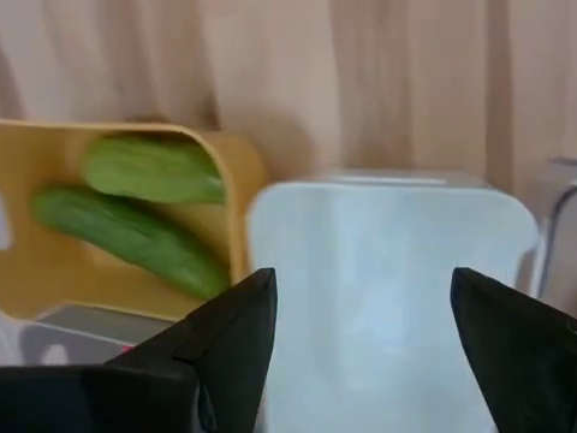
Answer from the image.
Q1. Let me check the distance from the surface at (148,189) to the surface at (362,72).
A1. approximately 16.0 cm

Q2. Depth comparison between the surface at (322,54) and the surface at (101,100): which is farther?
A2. the surface at (101,100)

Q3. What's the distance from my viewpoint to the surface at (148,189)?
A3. approximately 27.0 cm

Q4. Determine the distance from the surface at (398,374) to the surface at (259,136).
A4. approximately 21.2 cm

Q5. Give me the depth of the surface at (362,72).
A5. approximately 24.4 cm

